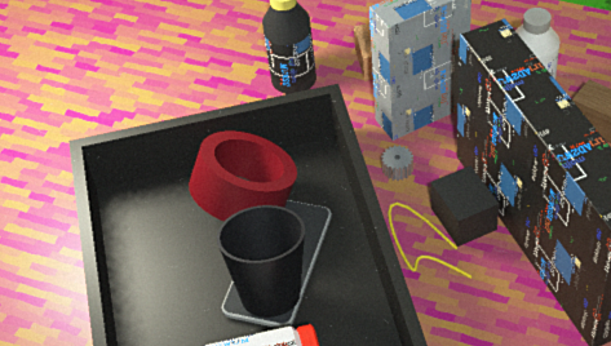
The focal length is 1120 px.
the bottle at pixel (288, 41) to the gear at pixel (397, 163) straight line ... 0.19 metres.
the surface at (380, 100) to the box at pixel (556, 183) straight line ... 0.30 metres.
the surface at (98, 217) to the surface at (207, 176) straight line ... 0.15 metres.
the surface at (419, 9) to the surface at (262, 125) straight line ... 0.22 metres.
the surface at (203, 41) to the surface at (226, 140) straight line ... 0.26 metres.
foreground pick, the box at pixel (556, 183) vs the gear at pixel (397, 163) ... The box.
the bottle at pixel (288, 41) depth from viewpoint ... 1.29 metres.
